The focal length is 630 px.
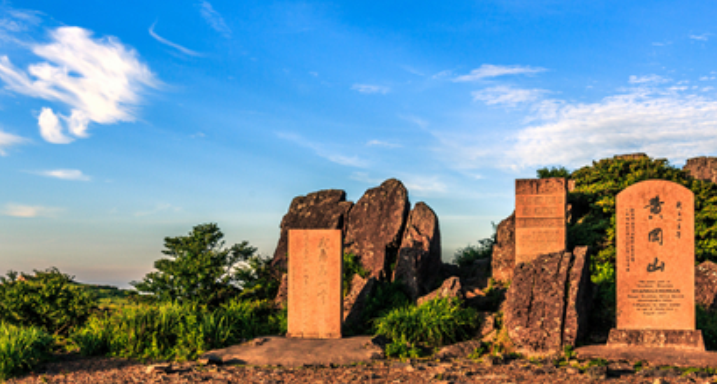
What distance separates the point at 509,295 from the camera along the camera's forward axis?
1074cm

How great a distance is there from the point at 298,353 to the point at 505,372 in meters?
3.36

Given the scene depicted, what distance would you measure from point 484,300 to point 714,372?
5.17m

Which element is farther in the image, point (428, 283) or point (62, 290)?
point (428, 283)

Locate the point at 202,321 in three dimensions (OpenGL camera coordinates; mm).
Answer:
(-2807, -2340, -11207)

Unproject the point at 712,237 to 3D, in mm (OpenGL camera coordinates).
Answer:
(9101, -1182, -16095)

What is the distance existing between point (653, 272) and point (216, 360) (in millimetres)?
7318

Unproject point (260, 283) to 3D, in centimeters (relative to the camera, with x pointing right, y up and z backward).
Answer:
(-234, -218, -1489)

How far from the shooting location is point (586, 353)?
9641 millimetres

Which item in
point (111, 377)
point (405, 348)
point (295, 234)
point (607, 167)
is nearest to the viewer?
point (111, 377)

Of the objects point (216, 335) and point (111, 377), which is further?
point (216, 335)

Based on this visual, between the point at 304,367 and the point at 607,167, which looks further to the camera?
the point at 607,167

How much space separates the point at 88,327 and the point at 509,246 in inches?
397

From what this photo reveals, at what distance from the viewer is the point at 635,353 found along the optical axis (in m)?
9.53

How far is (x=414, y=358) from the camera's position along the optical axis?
388 inches

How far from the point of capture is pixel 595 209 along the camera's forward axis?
17.6m

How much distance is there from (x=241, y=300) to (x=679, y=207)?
8.90 meters

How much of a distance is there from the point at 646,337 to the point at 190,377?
23.3 feet

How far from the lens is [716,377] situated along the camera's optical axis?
7829mm

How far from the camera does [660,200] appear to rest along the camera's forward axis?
10.6 m

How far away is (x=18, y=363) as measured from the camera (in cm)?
900

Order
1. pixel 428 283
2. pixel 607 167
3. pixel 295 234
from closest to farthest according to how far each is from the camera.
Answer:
pixel 295 234
pixel 428 283
pixel 607 167

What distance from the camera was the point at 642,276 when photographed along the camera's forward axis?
10588 millimetres
